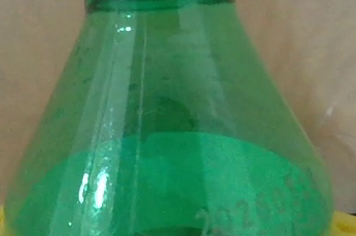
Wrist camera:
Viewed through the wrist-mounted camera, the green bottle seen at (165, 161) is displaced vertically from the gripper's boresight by 3.3 cm up.
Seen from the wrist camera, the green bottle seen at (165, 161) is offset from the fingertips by 0.1 cm left.
